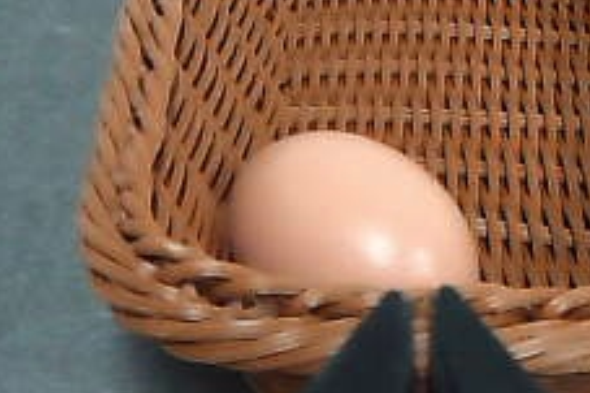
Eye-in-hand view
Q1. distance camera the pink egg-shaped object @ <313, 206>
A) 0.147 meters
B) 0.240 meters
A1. B

